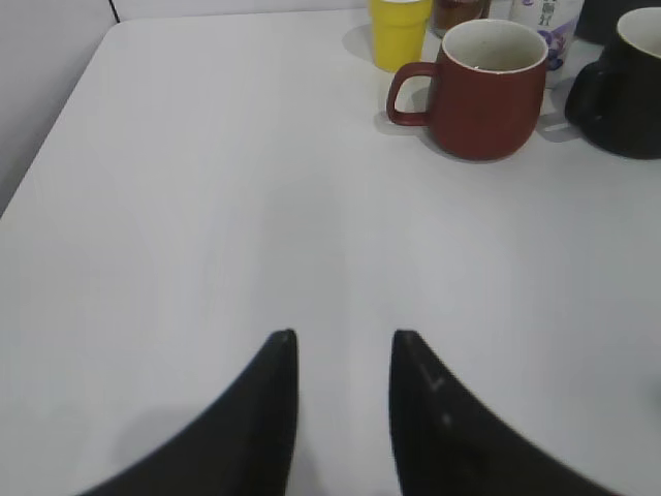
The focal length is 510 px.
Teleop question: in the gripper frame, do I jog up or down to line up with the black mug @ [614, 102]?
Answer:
up
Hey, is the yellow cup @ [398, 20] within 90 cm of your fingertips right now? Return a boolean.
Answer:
true
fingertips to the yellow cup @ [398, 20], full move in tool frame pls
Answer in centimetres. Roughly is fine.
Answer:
right 6 cm, up 9 cm, forward 40 cm
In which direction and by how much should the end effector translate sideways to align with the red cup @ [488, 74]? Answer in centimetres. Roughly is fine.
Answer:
right 11 cm
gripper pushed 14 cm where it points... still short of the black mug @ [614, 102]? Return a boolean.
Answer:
true
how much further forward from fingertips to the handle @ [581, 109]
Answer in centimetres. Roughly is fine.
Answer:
30 cm
